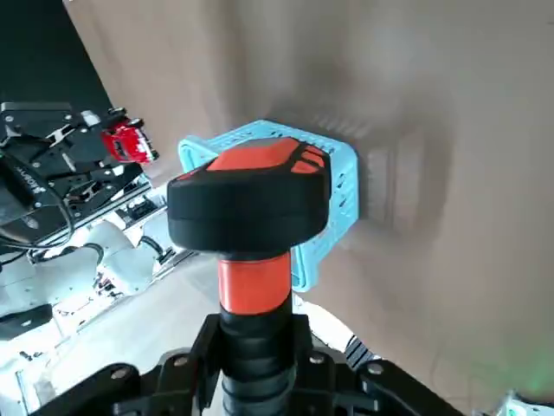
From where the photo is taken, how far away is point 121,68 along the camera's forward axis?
1180mm

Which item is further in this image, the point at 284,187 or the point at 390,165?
the point at 390,165

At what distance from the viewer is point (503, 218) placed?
1.409ft

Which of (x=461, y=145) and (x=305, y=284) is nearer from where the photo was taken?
(x=461, y=145)

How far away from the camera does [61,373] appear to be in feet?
5.53

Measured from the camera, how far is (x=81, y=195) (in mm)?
332

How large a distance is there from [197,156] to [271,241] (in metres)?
0.54

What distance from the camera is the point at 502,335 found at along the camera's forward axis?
0.54 metres

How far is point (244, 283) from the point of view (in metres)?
0.14

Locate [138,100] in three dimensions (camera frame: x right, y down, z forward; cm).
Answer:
(-51.4, -40.2, 122.5)

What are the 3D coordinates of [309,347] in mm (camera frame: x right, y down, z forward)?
(11, 47, 115)

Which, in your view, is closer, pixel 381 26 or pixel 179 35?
pixel 381 26

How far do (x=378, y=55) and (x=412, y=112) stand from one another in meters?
0.09

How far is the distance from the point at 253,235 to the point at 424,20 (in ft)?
1.24

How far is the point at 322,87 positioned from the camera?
537mm

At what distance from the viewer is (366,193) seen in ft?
1.96

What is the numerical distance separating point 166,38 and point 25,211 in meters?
0.68

